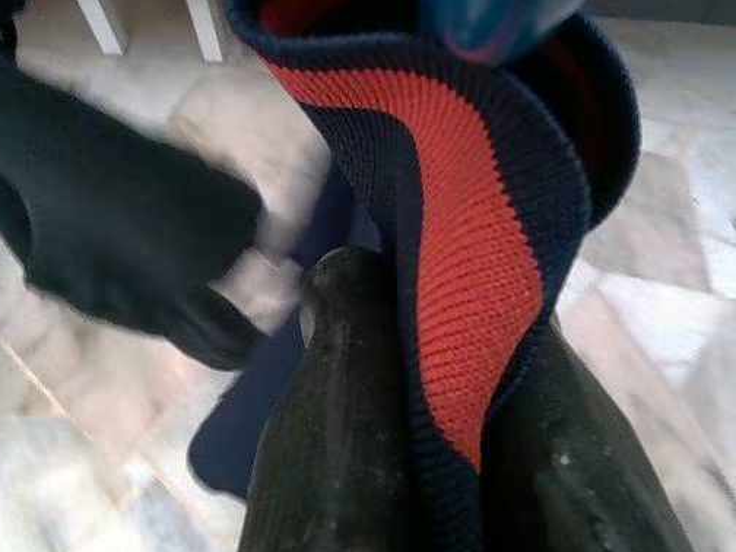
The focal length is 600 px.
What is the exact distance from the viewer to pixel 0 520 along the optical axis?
741 mm

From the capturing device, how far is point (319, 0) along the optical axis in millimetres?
62

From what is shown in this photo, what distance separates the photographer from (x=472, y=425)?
57mm

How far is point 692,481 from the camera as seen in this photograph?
2.491 feet

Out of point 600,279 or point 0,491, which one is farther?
point 600,279

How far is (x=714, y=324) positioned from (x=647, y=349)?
11.6 centimetres

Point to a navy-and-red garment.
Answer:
(475,196)

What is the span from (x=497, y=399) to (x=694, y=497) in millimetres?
843

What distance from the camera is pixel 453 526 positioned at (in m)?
0.055

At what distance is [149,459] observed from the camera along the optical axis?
775 mm

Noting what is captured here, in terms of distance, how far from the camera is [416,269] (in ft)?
0.202

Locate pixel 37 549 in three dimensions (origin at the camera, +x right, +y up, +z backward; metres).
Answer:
(-0.396, -0.328, -0.726)

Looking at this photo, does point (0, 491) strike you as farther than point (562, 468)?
Yes

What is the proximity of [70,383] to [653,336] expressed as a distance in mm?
824

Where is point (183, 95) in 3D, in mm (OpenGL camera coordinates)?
(-334, 328, -1062)

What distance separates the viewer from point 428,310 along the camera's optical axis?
0.059 metres

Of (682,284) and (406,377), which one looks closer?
(406,377)

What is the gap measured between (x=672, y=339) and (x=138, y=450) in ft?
2.476
